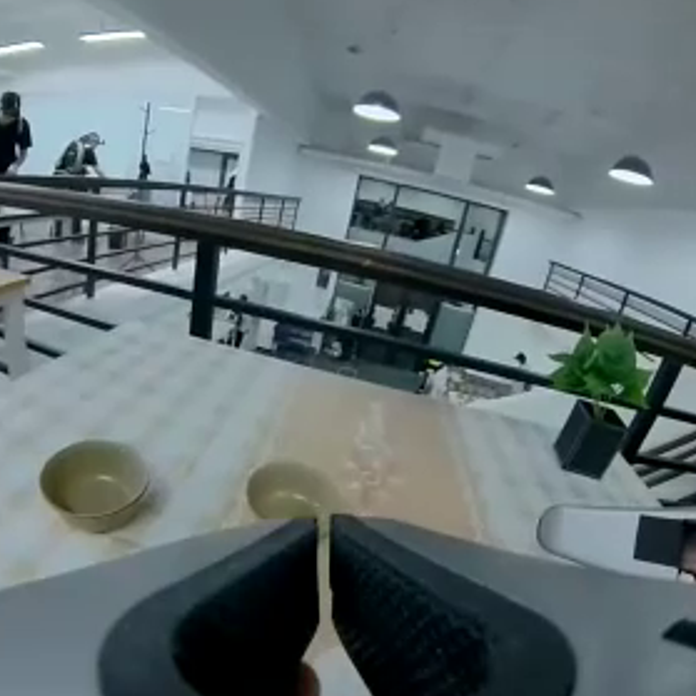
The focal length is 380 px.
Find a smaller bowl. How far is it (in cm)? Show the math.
Location: (283, 492)
Opposite edges: (248, 490), (335, 490)
Size in the image = 335 - 248 = 87 px
Physical size ~ 10.6 cm
Distance from the camera = focal length * physical size / size in the image = 380 * 10.6 / 87 = 46.3 cm
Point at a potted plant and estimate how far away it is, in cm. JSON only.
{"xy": [604, 372], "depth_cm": 50.9}
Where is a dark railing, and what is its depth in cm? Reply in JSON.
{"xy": [178, 220], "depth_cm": 96.2}
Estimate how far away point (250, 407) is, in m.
0.634
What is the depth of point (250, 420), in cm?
59.8
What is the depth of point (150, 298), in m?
3.023
